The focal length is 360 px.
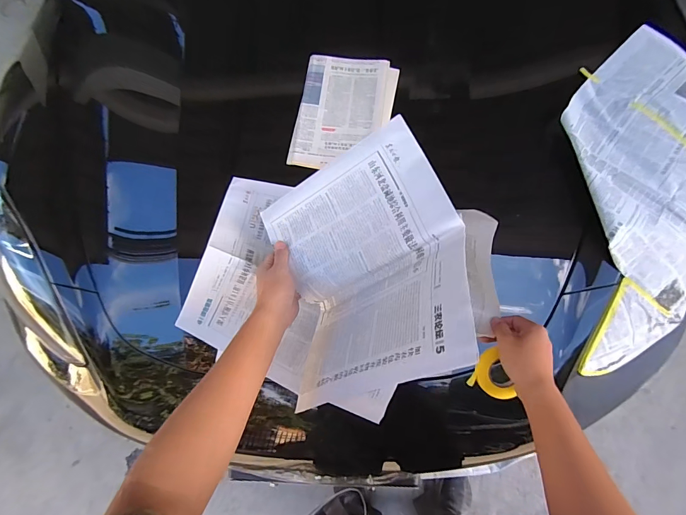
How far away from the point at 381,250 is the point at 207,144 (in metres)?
2.121

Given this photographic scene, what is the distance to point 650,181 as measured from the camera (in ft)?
2.335

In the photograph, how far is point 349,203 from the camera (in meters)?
0.546

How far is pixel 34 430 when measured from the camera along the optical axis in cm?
133.8

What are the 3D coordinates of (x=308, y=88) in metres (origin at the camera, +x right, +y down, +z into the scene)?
(-0.078, -0.375, 0.796)

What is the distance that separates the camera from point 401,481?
2.594 feet

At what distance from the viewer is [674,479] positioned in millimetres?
1158

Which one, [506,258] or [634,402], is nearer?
[506,258]

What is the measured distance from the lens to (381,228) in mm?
512

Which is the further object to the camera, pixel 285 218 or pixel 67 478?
pixel 67 478

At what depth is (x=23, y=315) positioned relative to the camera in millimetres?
875

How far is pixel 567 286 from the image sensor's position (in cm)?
71.6

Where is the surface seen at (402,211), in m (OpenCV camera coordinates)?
(0.083, -0.065, 0.501)

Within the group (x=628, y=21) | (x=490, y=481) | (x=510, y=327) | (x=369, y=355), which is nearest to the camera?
(x=369, y=355)

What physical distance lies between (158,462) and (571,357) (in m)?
0.746

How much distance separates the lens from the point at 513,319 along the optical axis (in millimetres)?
537

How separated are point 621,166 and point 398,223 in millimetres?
549

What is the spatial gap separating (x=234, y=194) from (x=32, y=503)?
1345 mm

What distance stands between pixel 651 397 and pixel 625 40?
114.5 centimetres

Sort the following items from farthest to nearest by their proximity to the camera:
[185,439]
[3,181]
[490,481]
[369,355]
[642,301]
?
[490,481] → [3,181] → [642,301] → [369,355] → [185,439]

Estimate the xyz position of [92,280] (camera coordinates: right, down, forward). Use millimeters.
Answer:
(-571, 52, 818)

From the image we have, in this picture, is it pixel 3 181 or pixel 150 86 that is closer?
pixel 150 86

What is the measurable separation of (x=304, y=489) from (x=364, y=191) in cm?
113.3
